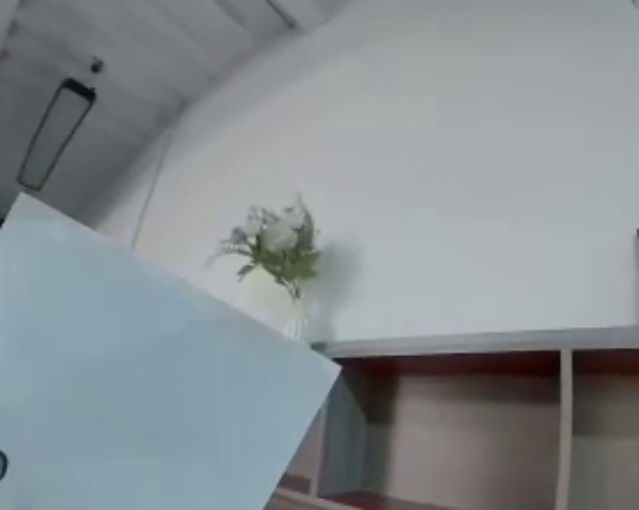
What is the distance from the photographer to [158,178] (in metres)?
1.857

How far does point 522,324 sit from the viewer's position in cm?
51.1

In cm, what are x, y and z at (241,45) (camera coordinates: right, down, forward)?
(-40.1, -116.1, 185.2)

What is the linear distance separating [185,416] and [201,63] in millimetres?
2218

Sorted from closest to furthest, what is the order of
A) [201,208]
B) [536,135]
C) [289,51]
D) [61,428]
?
[61,428], [536,135], [201,208], [289,51]

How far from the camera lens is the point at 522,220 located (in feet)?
1.959

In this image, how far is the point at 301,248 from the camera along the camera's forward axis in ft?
2.341

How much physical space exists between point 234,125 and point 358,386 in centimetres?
131.0

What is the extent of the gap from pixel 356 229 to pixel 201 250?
2.057ft

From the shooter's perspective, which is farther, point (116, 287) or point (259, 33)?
point (259, 33)

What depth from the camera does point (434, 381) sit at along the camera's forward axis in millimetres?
540

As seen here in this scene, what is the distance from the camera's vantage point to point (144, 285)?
0.192 meters

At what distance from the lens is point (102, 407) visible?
161 millimetres

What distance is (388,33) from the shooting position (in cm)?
115.9

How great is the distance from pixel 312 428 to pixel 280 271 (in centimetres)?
32.1

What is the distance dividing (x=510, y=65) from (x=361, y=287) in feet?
2.140

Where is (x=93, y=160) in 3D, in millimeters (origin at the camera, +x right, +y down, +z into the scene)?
(-1757, -837, 2542)

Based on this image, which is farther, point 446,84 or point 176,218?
point 176,218

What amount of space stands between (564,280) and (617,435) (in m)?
0.246

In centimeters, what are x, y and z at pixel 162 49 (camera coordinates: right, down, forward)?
(-84.5, -120.2, 184.7)

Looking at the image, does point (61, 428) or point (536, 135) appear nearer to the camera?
point (61, 428)

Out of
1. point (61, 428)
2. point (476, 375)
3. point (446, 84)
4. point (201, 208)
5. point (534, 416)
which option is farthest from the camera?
point (201, 208)

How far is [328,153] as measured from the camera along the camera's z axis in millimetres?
1014
